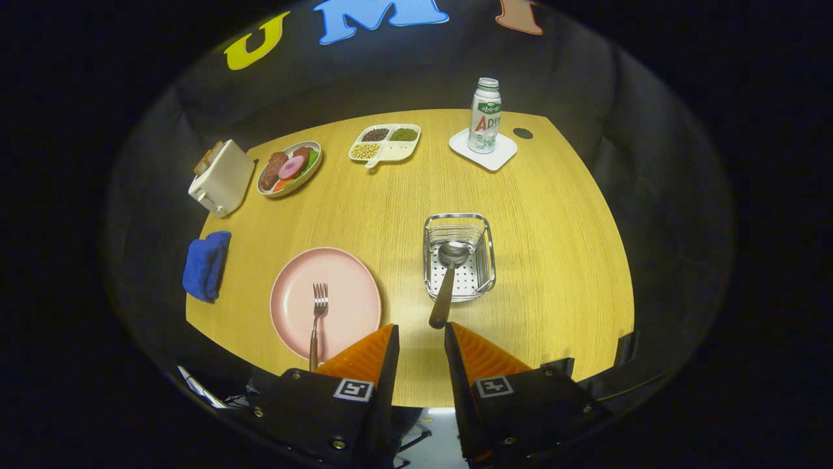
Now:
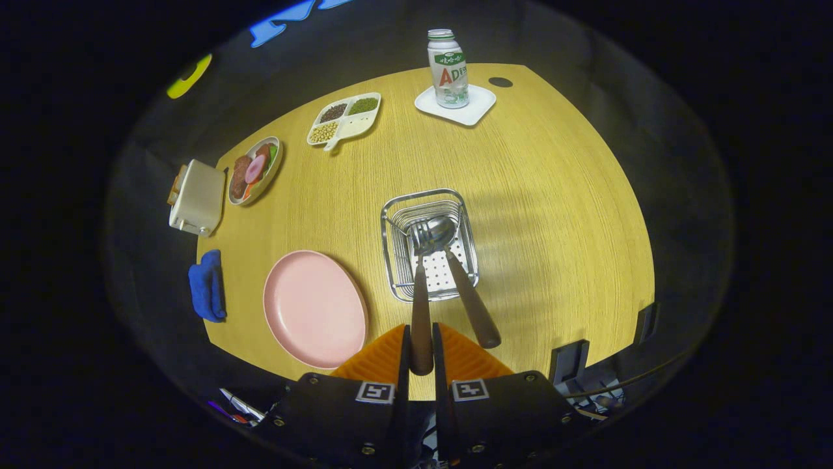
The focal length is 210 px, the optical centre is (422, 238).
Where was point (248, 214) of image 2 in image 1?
[272, 207]
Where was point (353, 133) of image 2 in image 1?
[392, 158]
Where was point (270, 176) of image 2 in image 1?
[305, 178]
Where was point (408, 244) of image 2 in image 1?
[431, 259]
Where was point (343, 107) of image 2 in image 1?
[386, 132]
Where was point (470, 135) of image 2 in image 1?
[491, 179]
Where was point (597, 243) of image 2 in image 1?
[584, 277]
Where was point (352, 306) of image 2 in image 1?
[369, 305]
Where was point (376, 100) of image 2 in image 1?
[416, 133]
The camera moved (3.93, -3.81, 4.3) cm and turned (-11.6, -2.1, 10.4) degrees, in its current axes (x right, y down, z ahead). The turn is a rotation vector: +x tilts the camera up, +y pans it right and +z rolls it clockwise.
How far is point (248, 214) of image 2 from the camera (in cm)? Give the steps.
In image 1: (272, 207)
Lens distortion: too large to triangulate
Estimated depth ≈ 34.6 cm
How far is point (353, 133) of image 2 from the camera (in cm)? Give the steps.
In image 1: (392, 158)
Lens distortion: too large to triangulate
Estimated depth ≈ 33.1 cm
